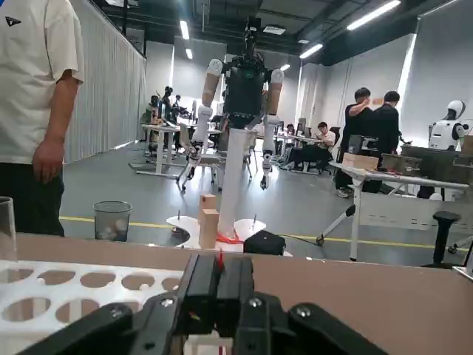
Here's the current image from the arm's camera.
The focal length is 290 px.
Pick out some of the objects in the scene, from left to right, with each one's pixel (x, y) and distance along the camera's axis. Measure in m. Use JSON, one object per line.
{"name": "clear plastic cup", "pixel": [7, 231], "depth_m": 0.185}
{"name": "clear plastic cup", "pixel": [111, 218], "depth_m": 1.971}
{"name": "white desk", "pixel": [162, 129], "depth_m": 4.149}
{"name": "wooden block", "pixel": [207, 201], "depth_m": 2.201}
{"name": "wooden block", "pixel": [210, 217], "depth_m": 1.850}
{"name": "humanoid robot", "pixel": [246, 75], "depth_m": 1.815}
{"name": "black bag", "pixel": [263, 242], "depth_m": 1.860}
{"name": "cardboard box", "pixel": [350, 160], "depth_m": 2.270}
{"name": "white desk", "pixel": [395, 211], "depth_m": 2.174}
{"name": "humanoid robot", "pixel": [446, 134], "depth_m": 3.452}

